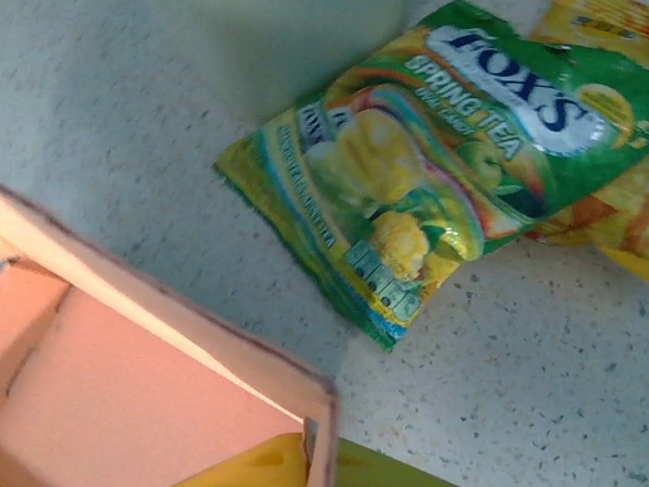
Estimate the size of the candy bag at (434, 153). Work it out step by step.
Actual span ≈ 16.3 cm
Endpoints: (297, 256), (575, 48)
Apparent span = sqrt((575 - 297)^2 + (256 - 48)^2) = 347 px
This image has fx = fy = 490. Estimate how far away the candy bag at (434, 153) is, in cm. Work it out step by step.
Depth = focal length * actual span / apparent span = 490 * 16.3 / 347 = 23.0 cm
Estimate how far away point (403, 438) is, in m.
0.220
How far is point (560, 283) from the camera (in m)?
0.235
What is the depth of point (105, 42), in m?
0.295
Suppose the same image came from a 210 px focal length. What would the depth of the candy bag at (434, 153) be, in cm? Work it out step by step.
Depth = focal length * actual span / apparent span = 210 * 16.3 / 347 = 9.9 cm
